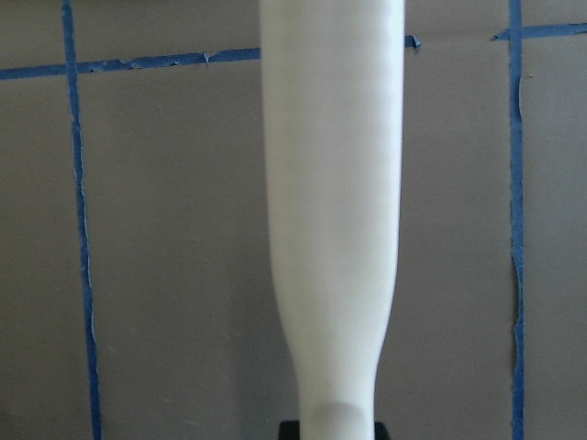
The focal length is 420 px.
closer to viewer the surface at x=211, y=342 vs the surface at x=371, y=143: surface at x=371, y=143
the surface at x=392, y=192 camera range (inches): 4.5
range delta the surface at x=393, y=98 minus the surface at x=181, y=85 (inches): -10.9
